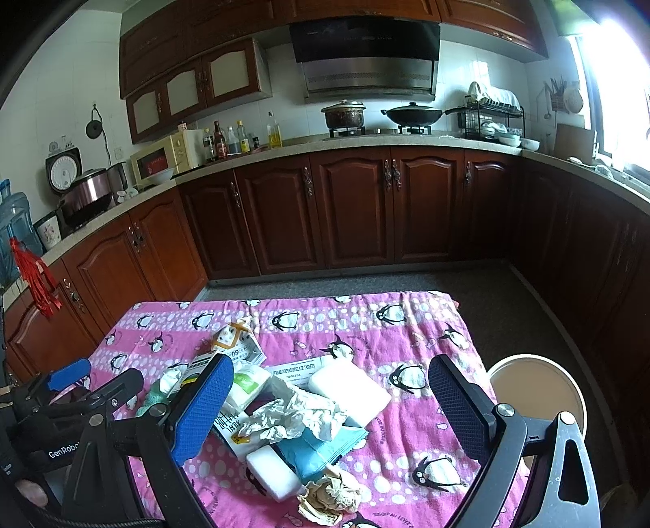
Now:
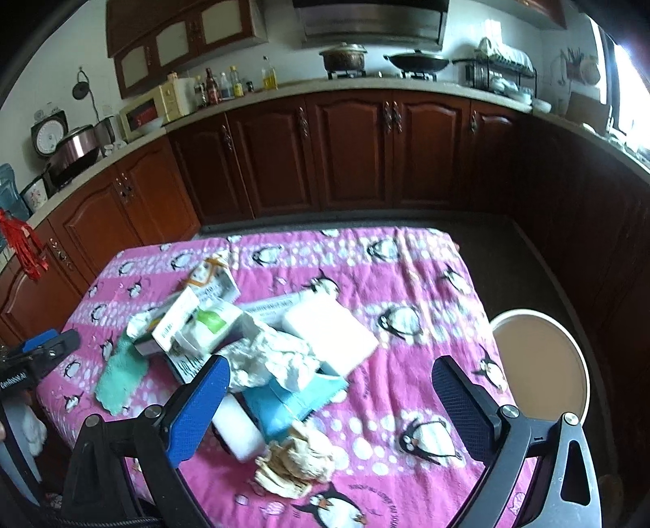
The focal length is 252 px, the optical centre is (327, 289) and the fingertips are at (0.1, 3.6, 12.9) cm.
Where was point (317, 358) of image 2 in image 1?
[344, 413]
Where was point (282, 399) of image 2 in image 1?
[314, 448]
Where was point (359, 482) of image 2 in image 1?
[381, 510]
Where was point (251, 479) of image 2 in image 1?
[289, 514]
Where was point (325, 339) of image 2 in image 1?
[347, 397]
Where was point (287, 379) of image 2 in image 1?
[320, 431]
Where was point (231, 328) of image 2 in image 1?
[261, 388]
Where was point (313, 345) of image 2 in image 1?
[338, 403]
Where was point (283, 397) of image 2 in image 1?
[316, 446]
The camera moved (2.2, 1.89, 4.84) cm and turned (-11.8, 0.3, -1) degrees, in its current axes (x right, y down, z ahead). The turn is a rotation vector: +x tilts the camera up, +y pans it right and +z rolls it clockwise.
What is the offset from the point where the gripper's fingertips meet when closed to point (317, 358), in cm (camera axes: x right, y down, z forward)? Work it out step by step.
Match in image 1: (344, 413)
Lens distortion: small
Without the rotation = (344, 413) rotated by (11.8, -0.3, 1) degrees = (340, 354)
Disparity in x = 340 - 317 = 23 px
Pixels from centre = 340 - 327 = 13 px
Depth = (focal length * move right - pixels from centre * move ahead) / disparity = (252 * 2.2 - 13 * 4.84) / 23 = (554.4 - 62.92) / 23 = 491.48 / 23 = 21.4 cm
Right of the camera ~ -0.8 cm
Down from the camera ~ 6.0 cm
From the fingertips = (right, down, depth) - fingertips = (-0.8, 6.0, 21.4) - (0.1, 3.6, 12.9) = (-0.9, 2.4, 8.5) cm
Would the fingertips close on that exact spot? no
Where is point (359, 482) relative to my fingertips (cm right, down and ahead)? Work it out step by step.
Match in image 1: (381, 510)
Lens distortion: too large to triangulate
Depth by eye ~ 15.7 cm
Right of the camera ~ 2.6 cm
Down from the camera ~ 15.6 cm
From the fingertips = (right, down, depth) - fingertips = (2.6, 15.6, 15.7) - (0.1, 3.6, 12.9) = (2.5, 12.0, 2.8) cm
Would the fingertips close on that exact spot? no
